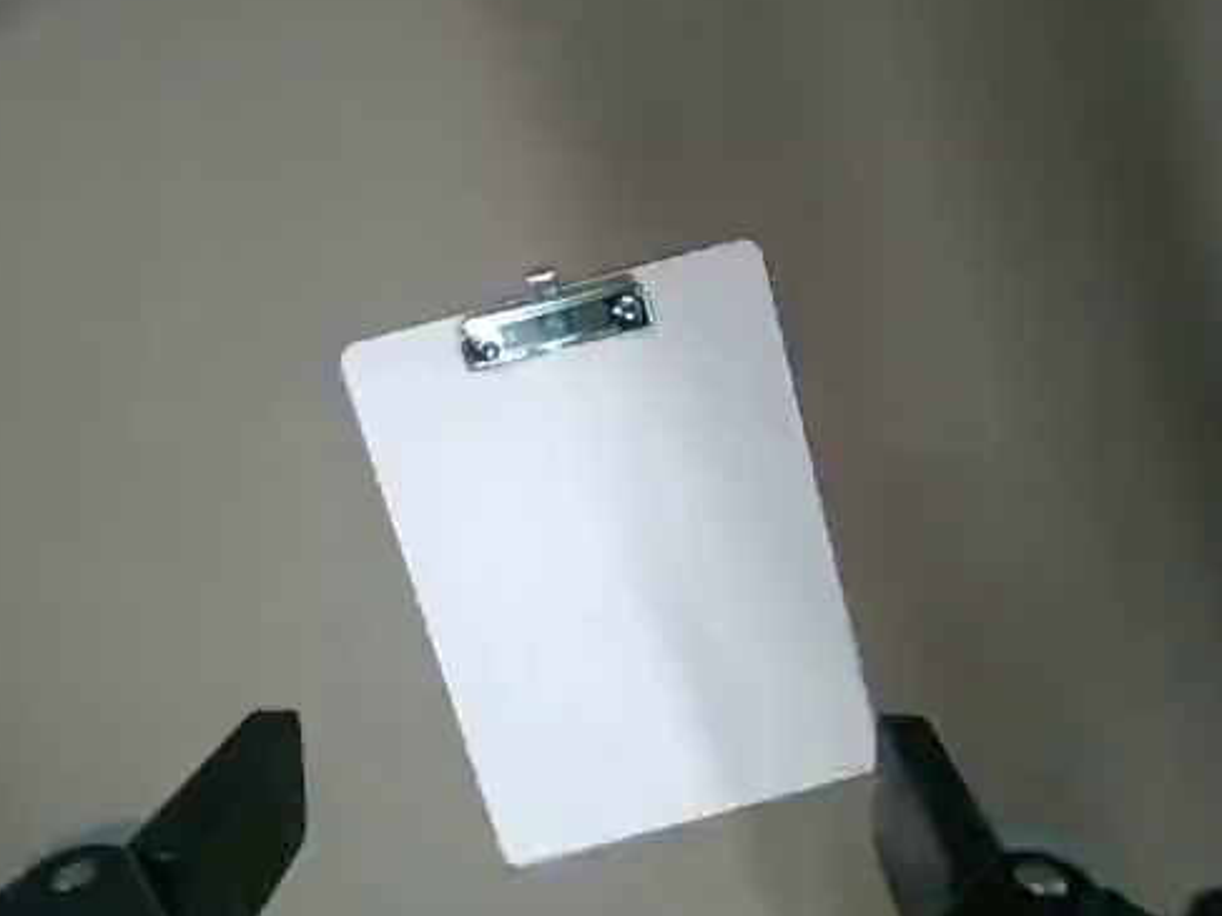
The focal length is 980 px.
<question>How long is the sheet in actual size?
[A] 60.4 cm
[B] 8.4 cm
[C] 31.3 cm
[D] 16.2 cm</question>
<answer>C</answer>
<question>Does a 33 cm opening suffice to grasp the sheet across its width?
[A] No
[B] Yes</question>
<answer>B</answer>
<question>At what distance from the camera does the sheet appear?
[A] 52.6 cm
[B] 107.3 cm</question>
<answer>A</answer>
